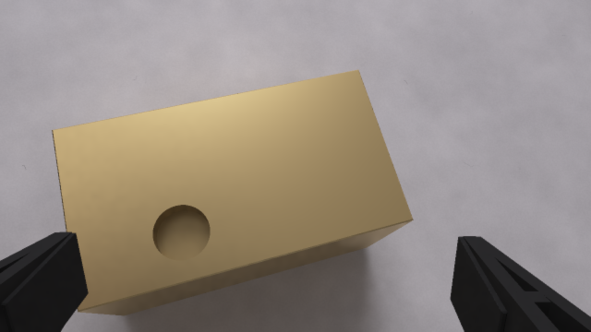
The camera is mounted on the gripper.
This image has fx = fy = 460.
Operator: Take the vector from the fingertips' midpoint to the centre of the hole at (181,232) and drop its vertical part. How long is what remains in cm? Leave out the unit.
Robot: 3
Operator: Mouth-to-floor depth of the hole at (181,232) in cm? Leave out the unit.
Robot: 1
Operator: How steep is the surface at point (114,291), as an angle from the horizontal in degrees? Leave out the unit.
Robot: 0
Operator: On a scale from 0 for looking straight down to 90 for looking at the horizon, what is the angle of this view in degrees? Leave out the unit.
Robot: 20
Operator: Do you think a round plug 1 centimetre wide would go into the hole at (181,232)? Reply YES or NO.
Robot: YES
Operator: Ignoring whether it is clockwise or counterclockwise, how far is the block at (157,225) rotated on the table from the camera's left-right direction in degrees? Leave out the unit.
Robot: 16
